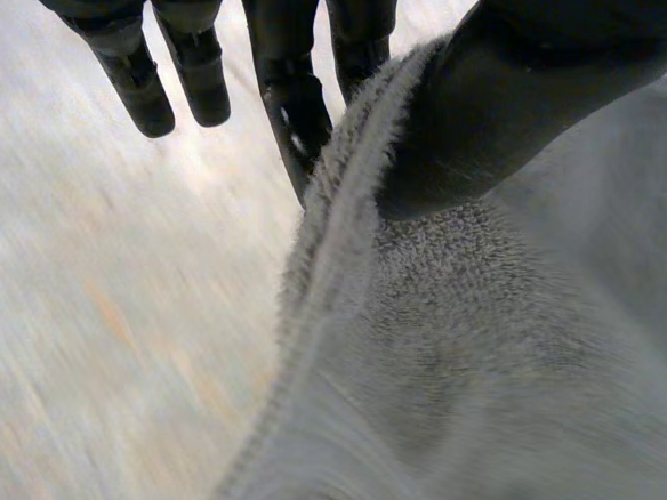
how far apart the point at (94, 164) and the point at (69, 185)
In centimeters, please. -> 4.3
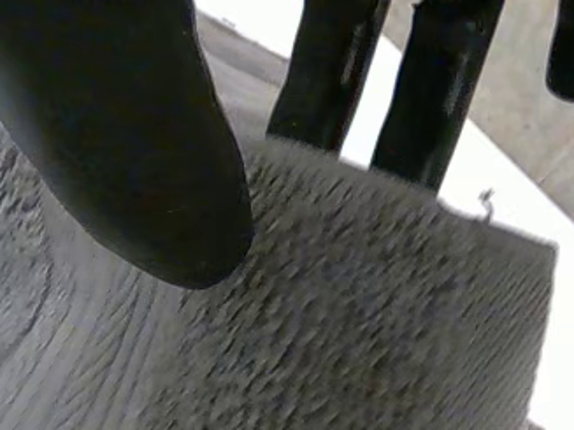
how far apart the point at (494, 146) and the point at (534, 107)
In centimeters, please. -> 5.7
